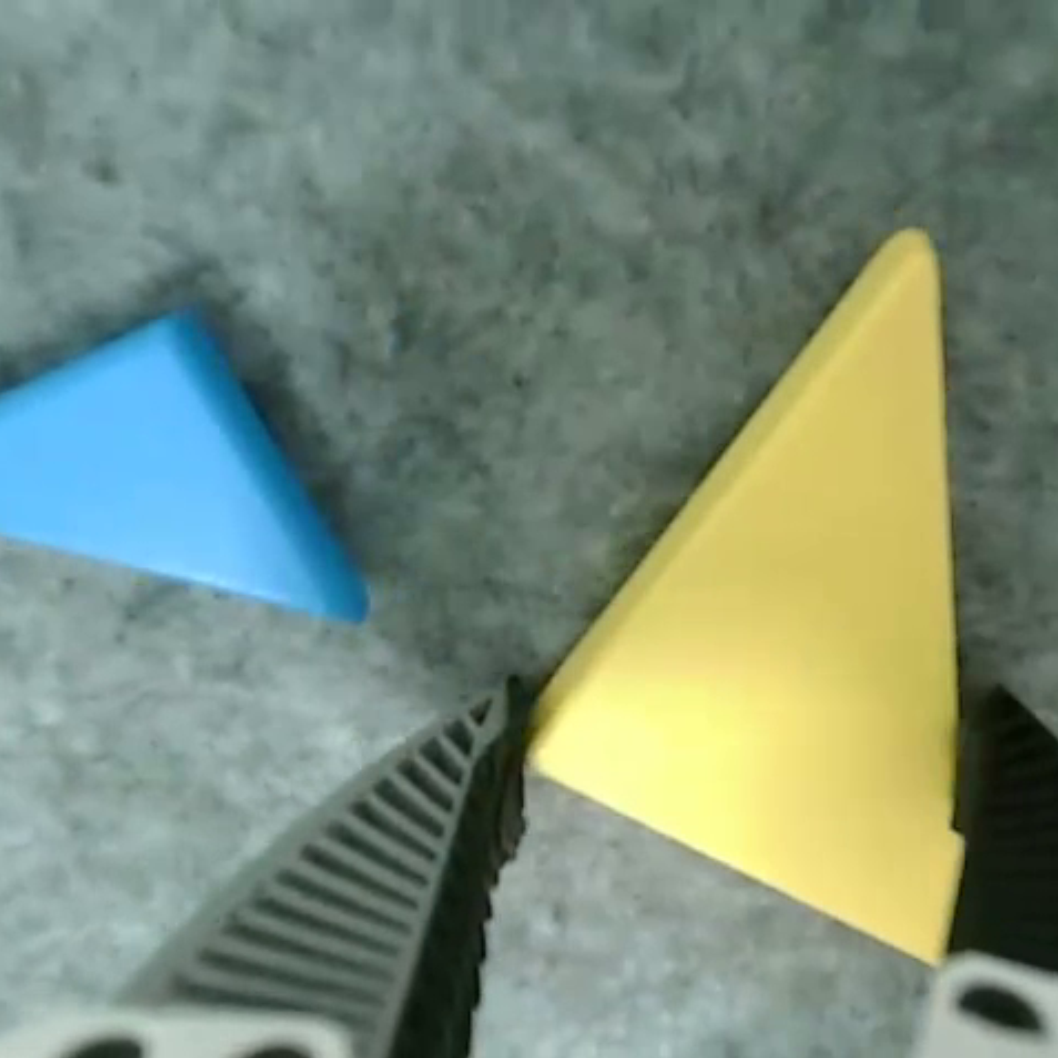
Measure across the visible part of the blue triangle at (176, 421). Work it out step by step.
Real size ≈ 2.4 cm
Edge pixels: (140, 567), (200, 324)
Apparent size = sqrt((200 - 140)^2 + (567 - 324)^2) = 250 px
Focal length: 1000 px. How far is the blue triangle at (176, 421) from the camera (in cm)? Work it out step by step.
Distance = focal length * real size / apparent size = 1000 * 2.4 / 250 = 9.6 cm
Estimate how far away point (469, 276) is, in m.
0.09
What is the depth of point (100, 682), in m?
0.11
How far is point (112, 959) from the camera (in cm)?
12.7
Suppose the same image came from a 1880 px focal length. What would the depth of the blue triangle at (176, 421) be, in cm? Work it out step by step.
Distance = focal length * real size / apparent size = 1880 * 2.4 / 250 = 18.0 cm
